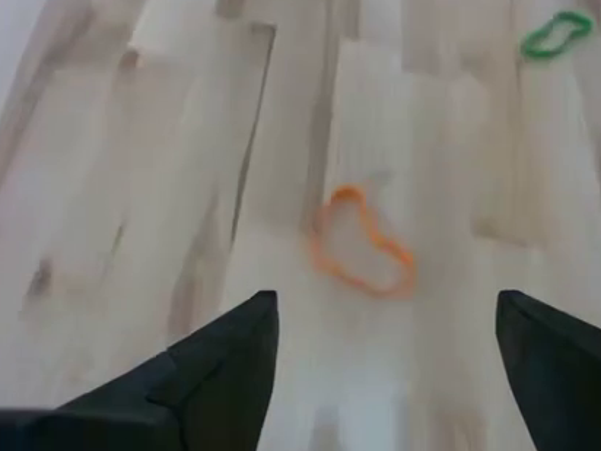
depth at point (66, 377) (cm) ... 21.3
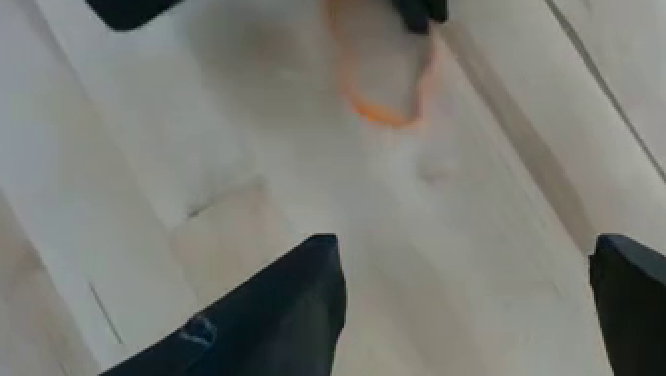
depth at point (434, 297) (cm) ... 24.6
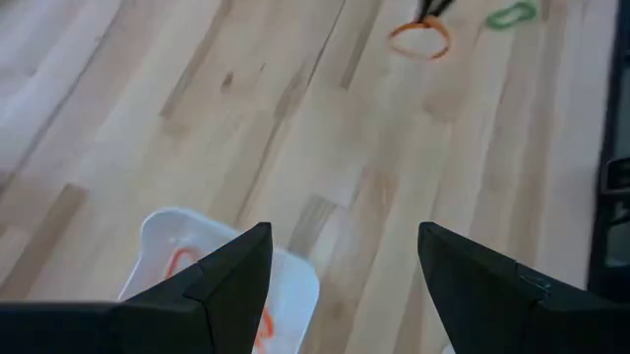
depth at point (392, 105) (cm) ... 37.0
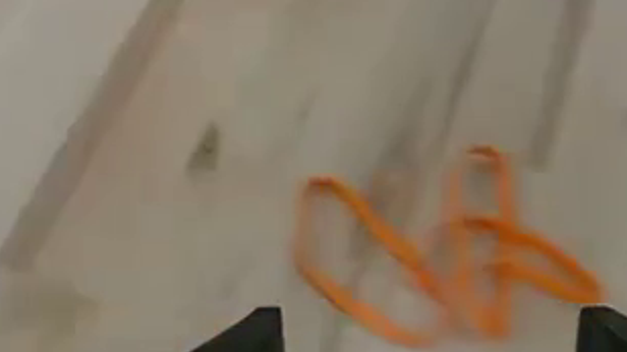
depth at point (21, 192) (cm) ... 24.2
